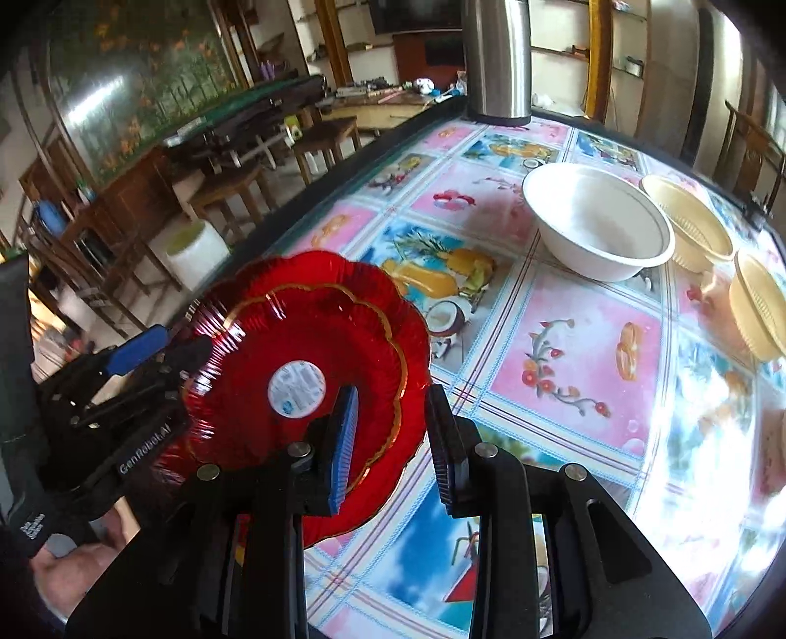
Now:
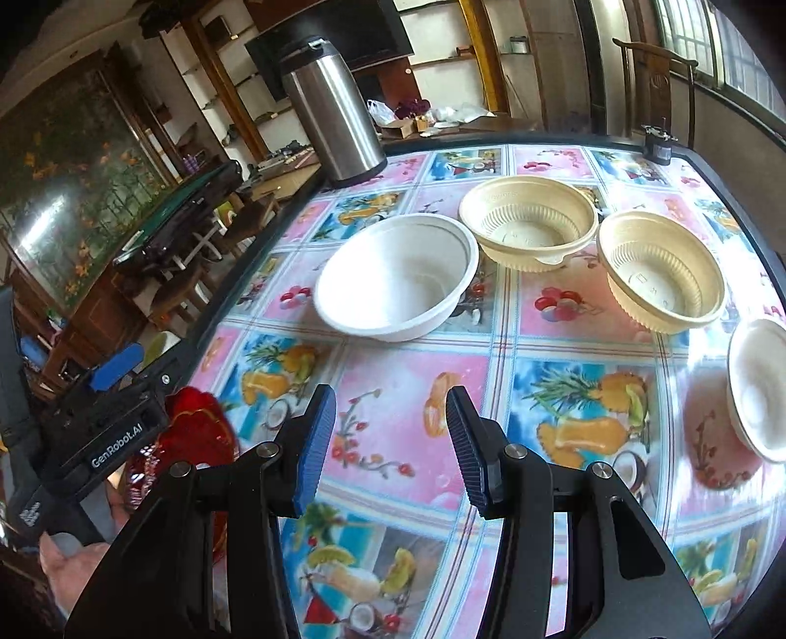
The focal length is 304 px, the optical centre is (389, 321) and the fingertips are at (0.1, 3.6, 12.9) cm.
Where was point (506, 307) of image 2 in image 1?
[668, 287]
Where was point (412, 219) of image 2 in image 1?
[605, 176]
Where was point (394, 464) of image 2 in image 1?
[591, 401]
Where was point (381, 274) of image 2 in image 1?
[574, 210]
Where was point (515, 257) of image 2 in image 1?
[688, 248]
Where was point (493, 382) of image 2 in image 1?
[665, 345]
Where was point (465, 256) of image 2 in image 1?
[659, 230]
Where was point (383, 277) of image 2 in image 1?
[576, 214]
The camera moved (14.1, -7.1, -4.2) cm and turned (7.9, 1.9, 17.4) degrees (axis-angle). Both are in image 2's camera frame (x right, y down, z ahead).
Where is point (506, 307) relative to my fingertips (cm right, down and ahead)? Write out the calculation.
Match in image 1: (668, 287)
Lens distortion: too large to triangulate
Depth ≈ 25.7 cm
Right of the camera ≈ 10.4 cm
Down from the camera ≈ -1.2 cm
From the fingertips = (right, down, depth) − fingertips = (10.4, -1.2, 25.7) − (0.1, 3.6, 12.9) = (10.3, -4.8, 12.8) cm
Between the fingers? no
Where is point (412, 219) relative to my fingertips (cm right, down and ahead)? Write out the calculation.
Match in image 1: (605, 176)
Lens distortion: too large to triangulate
Depth ≈ 29.7 cm
Right of the camera ≈ 2.3 cm
Down from the camera ≈ -10.4 cm
From the fingertips = (right, down, depth) − fingertips = (2.3, -10.4, 29.7) − (0.1, 3.6, 12.9) = (2.2, -14.0, 16.8) cm
Between the fingers? no
